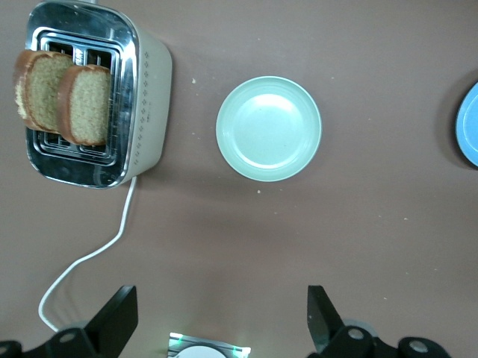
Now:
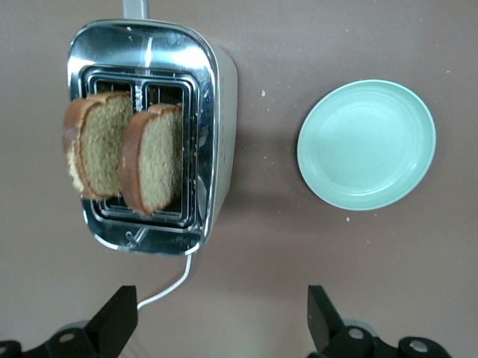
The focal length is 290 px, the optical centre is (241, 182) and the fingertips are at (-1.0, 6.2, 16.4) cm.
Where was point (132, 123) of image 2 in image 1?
[68, 70]
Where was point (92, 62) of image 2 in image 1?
[46, 27]
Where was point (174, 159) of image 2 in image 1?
[104, 109]
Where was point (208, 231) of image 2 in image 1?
[127, 170]
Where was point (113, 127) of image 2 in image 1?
[57, 77]
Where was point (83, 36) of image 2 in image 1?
[40, 7]
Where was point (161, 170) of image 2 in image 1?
[91, 113]
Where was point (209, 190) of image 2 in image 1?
[128, 135]
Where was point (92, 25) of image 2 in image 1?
[49, 1]
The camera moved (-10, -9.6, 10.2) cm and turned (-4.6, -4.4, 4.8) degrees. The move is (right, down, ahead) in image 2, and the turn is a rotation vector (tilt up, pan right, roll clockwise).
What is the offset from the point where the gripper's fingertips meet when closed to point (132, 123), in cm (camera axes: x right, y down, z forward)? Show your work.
Same point in image 1: (68, 70)
Lens distortion: small
Corrected for the turn = (68, 70) rotated by (4.6, 4.4, -4.8) degrees = (83, 62)
Disparity in y = 62 - 123 = -61 px
Pixels from centre = 62 - 182 = -120 px
Depth = (focal length × move down - pixels from centre × move ahead) / disparity = (290 × (-9.6) - (-120) × 10.2) / (-61) = (-2784 - (-1224)) / (-61) = -1560 / (-61) = 25.6 cm
Right of the camera = (x - centre x) × depth / focal length = (132 - 241) × 25.6 / 290 = -9.6 cm
Down from the camera = (y - centre y) × depth / focal length = (123 - 182) × 25.6 / 290 = -5.2 cm
Offset = (right, down, depth) - fingertips = (-9.6, -5.2, 25.6) - (-1.0, 6.2, 16.4) = (-8.6, -11.4, 9.2) cm
Between the fingers? no
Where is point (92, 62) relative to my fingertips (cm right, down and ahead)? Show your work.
Same point in image 1: (46, 27)
Lens distortion: small
Corrected for the turn = (46, 27) rotated by (4.6, 4.4, -4.8) degrees = (56, 21)
Disparity in y = 21 - 62 = -41 px
Pixels from centre = 21 - 182 = -161 px
Depth = (focal length × move down - pixels from centre × move ahead) / disparity = (290 × (-9.6) - (-161) × 10.2) / (-41) = (-2784 - (-1642.2)) / (-41) = -1141.8 / (-41) = 27.8 cm
Right of the camera ≈ -14.5 cm
Down from the camera ≈ -11.6 cm
Offset = (right, down, depth) - fingertips = (-14.5, -11.6, 27.8) - (-1.0, 6.2, 16.4) = (-13.5, -17.8, 11.4) cm
Between the fingers? no
